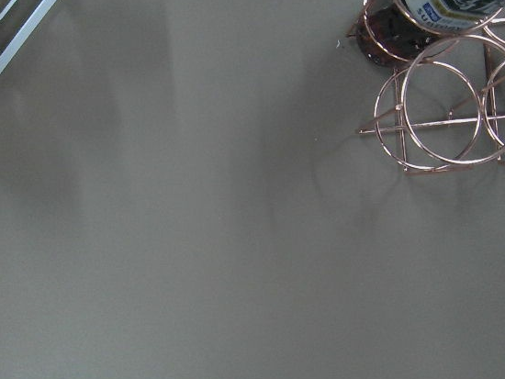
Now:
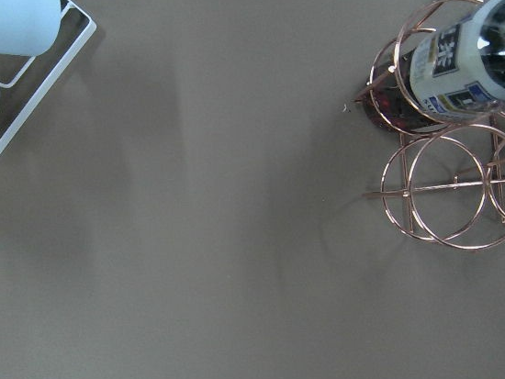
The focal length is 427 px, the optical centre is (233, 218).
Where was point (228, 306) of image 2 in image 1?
[220, 247]
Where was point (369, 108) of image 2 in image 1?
[363, 42]
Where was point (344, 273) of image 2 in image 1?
[338, 213]
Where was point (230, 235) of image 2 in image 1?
[222, 175]
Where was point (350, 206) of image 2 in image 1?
[343, 144]
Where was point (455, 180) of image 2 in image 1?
[450, 116]
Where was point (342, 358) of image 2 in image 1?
[336, 300]
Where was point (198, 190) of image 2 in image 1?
[189, 129]
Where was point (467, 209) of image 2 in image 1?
[462, 147]
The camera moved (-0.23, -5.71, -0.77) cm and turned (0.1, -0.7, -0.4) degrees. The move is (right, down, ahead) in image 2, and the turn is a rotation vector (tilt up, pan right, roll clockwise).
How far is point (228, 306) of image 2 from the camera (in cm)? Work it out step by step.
Match in image 1: (220, 247)
Lens distortion: small
With the camera's turn undone = (220, 247) rotated by (-0.1, 0.7, 0.4) degrees = (225, 248)
Disparity in y = 248 - 306 = -58 px
Pixels from centre = 248 - 218 = 30 px
Depth = (focal length · move down - pixels from centre · move ahead) / disparity = (427 · (-5.71) - 30 · (-0.77)) / (-58) = (-2438.17 - (-23.1)) / (-58) = -2415.07 / (-58) = 41.6 cm
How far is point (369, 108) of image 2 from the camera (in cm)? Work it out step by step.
Match in image 1: (363, 42)
Lens distortion: small
With the camera's turn undone = (363, 42) rotated by (-0.1, 0.7, 0.4) degrees = (370, 43)
Disparity in y = 43 - 108 = -65 px
Pixels from centre = 43 - 218 = -175 px
Depth = (focal length · move down - pixels from centre · move ahead) / disparity = (427 · (-5.71) - (-175) · (-0.77)) / (-65) = (-2438.17 - 134.75) / (-65) = -2572.92 / (-65) = 39.6 cm
